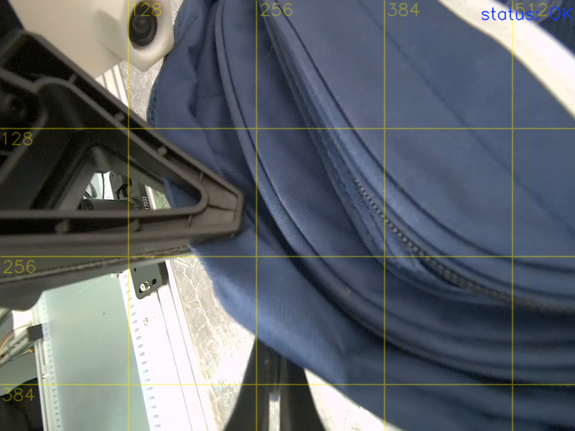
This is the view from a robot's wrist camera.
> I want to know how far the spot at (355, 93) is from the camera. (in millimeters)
85
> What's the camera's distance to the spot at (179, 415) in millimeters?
308
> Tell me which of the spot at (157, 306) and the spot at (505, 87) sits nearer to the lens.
spot at (505, 87)
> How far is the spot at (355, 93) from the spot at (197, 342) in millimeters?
310
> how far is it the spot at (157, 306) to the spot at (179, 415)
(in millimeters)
132
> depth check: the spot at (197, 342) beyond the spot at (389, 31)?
Yes.
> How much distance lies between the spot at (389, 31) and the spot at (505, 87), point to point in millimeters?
41
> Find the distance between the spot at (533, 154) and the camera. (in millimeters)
72
